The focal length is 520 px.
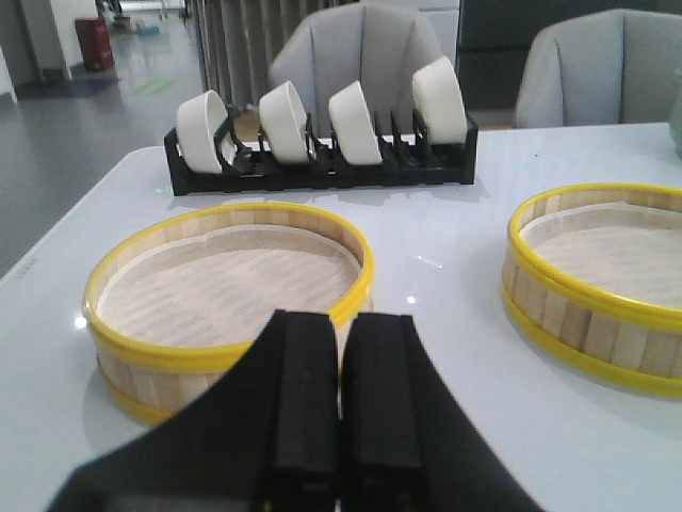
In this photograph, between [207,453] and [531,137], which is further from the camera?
[531,137]

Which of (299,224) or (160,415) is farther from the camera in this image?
(299,224)

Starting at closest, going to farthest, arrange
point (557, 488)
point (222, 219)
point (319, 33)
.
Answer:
1. point (557, 488)
2. point (222, 219)
3. point (319, 33)

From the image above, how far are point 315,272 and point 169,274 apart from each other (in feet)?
0.44

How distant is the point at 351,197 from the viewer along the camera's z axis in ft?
2.22

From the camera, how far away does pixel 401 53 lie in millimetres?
1457

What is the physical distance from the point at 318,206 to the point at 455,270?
21.4cm

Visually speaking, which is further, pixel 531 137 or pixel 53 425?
pixel 531 137

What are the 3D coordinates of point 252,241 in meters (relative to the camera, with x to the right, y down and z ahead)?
(-0.089, 0.009, 0.516)

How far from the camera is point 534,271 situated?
15.57 inches

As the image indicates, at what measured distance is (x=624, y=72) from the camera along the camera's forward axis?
104.1 cm

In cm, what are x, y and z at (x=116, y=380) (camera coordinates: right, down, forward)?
(-15.6, 10.2, 36.4)

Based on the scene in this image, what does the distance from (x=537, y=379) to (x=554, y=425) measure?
41 mm

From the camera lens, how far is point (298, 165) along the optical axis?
27.79 inches

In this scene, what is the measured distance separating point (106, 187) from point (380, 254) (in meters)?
0.43

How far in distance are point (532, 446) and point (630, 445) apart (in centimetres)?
6.0

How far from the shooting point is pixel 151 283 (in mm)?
464

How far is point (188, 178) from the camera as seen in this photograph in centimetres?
69.7

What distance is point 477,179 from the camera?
0.71 meters

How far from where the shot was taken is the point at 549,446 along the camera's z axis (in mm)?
329

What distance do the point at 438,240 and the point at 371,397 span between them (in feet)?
1.62

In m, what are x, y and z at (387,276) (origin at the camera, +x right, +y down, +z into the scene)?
(0.044, 0.043, 0.510)

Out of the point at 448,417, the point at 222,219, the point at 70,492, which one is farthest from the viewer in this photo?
the point at 222,219
